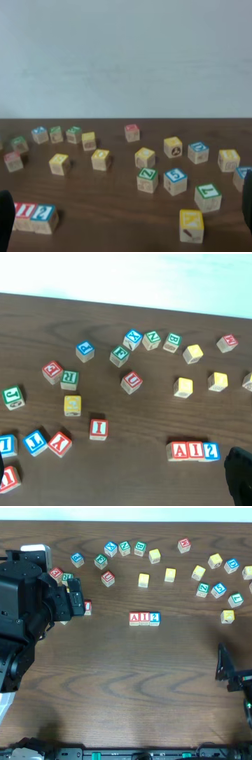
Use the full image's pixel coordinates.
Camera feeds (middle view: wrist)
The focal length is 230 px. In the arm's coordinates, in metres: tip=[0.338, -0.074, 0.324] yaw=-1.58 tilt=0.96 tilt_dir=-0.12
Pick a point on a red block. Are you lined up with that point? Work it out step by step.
Red block: pixel (10, 478)
Where the gripper would land if lowered straight down: (80, 492)
Gap right in the picture ≈ -0.110 m
Gap up in the picture ≈ 0.017 m
Picture right, in the arm's axes = (cos(yaw), sin(yaw)) = (cos(-1.58), sin(-1.58)) = (-0.009, -1.000)
Picture up, in the arm's axes = (-sin(yaw), cos(yaw)) = (1.000, -0.009)
Move = gap right × picture right + gap up × picture up = -0.110 × (-0.009, -1.000) + 0.017 × (1.000, -0.009) = (0.018, 0.110) m
Goal = tip + move = (0.338, -0.074) + (0.018, 0.110) = (0.356, 0.036) m
Length of the move = √(0.018² + 0.110²) = 0.111 m
Lined up (within 0.02 m)? 0.111 ≥ 0.02, so no
